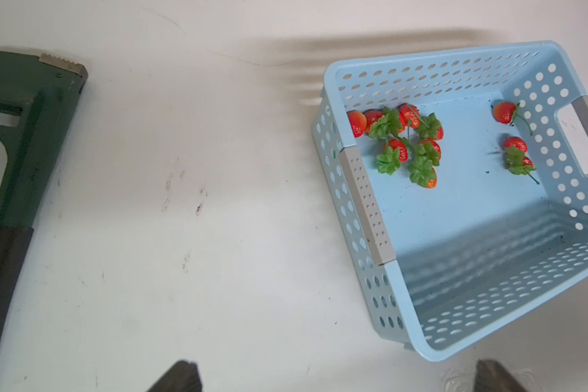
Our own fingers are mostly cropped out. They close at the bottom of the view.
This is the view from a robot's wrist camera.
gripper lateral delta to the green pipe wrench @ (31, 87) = 22 centimeters left.
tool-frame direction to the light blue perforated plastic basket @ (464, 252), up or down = Down.
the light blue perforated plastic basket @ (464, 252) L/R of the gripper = Right.
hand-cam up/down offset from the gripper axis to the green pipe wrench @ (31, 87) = 3 centimeters up.
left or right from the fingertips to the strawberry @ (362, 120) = Right.
